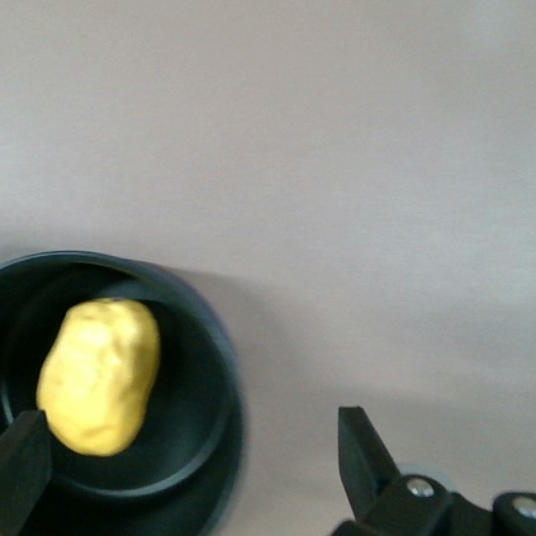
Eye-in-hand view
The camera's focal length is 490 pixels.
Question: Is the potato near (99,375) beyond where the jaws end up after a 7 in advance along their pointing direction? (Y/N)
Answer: N

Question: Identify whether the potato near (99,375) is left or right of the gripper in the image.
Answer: left

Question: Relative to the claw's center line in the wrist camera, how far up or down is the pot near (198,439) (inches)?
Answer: down: 3

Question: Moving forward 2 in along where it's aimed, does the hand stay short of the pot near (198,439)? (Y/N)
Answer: Y

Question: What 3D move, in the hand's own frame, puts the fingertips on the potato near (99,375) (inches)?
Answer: left: 2, down: 1, forward: 4

